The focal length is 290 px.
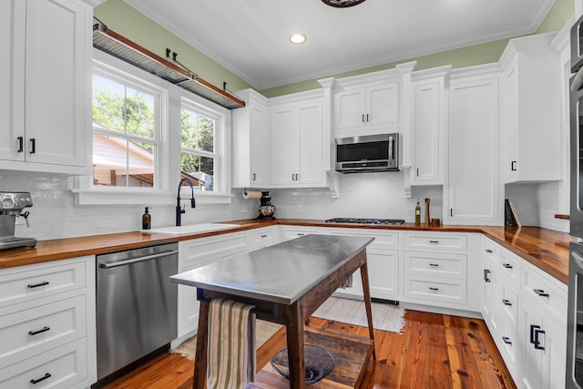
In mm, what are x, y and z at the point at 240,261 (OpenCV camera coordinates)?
(-262, 343, 1501)

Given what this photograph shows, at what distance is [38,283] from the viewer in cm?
153

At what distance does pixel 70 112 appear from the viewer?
1.92 metres

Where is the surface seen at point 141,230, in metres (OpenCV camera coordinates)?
(-1.35, 0.33, 2.65)

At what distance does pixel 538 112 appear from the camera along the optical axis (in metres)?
2.59

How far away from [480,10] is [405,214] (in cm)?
222

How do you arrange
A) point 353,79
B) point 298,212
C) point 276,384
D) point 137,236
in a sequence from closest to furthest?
point 276,384
point 137,236
point 353,79
point 298,212

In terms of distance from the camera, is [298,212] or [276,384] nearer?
[276,384]

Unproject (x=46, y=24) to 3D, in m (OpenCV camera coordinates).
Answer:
(-1.50, -1.05, 1.81)

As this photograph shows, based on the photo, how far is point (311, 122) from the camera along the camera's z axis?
3.91m

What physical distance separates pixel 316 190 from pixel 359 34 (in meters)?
2.00

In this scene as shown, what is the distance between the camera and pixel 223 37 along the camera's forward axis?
3254 millimetres

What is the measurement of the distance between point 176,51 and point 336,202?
8.69 feet

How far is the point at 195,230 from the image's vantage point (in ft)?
9.20

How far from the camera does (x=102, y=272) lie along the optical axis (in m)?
1.80

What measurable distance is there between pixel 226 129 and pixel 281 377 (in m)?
2.99

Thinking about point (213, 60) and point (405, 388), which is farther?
point (213, 60)

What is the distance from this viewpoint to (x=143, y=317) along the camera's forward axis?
2035 millimetres

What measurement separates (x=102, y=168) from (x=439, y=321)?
3.39 meters

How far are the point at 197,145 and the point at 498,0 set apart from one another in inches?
132

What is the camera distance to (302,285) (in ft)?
3.64

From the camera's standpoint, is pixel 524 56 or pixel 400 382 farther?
pixel 524 56

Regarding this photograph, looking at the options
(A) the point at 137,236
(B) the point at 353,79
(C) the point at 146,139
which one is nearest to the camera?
(A) the point at 137,236
